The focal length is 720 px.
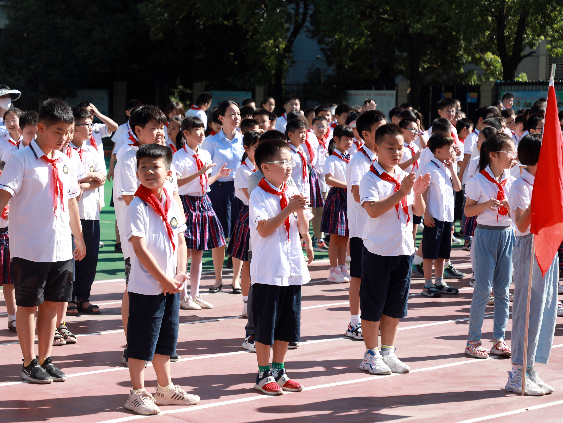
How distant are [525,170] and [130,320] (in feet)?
9.98

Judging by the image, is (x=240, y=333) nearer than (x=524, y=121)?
Yes

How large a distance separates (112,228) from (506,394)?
8.32 meters

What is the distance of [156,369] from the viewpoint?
14.5ft

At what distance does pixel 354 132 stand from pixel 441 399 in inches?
164

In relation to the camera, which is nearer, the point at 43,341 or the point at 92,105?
the point at 43,341

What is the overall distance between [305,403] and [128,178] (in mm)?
2148

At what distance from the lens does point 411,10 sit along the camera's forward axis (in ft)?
79.1

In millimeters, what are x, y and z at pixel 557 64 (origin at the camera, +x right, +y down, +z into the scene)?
(12761, -6799, 33856)

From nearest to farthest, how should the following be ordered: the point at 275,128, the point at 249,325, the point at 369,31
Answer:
the point at 249,325 < the point at 275,128 < the point at 369,31

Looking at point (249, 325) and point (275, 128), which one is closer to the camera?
point (249, 325)

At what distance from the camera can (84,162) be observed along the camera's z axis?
6435mm

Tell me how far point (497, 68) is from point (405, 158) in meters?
24.2

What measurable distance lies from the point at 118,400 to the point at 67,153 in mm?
2215

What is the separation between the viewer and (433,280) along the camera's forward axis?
8354 millimetres

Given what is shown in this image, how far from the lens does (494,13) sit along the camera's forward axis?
2280cm

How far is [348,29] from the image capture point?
2509cm

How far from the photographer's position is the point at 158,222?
4321 millimetres

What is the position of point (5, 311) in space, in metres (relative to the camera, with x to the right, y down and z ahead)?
(-2.59, 0.94, 6.75)

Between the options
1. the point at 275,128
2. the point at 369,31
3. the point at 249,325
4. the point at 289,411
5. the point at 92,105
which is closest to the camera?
the point at 289,411

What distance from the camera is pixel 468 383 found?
490 centimetres

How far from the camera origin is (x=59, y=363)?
17.1ft

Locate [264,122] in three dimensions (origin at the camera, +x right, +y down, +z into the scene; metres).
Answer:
(-0.23, -1.15, 9.41)
